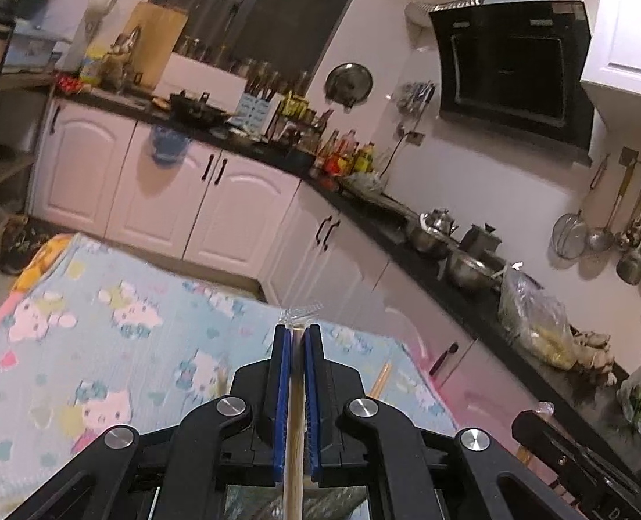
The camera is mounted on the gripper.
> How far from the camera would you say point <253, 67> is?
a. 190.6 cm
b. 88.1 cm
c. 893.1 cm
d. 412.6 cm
a.
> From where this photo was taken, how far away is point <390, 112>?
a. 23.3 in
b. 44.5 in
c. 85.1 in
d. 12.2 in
c.
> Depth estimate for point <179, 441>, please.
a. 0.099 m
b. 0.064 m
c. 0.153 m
b.
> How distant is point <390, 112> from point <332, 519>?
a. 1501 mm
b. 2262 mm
b.
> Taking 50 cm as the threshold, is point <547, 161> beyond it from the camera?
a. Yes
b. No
a.
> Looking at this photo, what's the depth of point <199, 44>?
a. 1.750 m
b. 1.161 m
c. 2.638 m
a.
